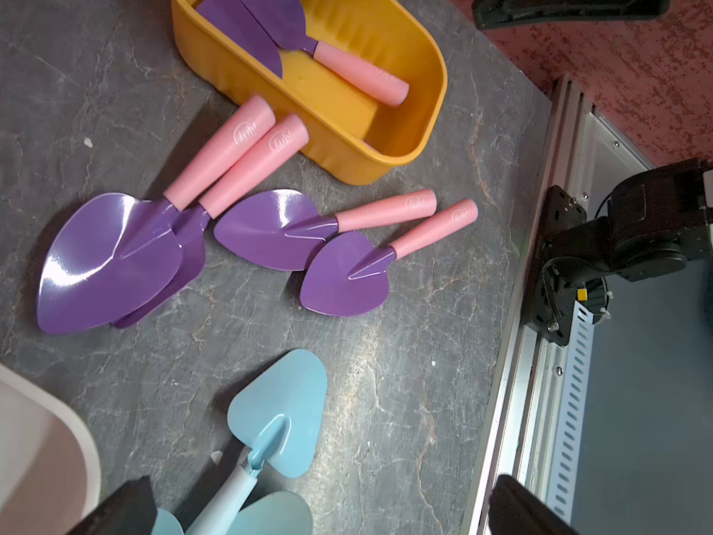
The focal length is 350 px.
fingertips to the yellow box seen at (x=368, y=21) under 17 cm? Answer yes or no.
No
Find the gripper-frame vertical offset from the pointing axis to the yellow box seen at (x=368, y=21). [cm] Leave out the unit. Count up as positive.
16.2
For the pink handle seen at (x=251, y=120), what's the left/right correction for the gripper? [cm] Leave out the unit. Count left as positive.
5.0
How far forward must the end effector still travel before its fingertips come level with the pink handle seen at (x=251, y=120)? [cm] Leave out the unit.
22.8
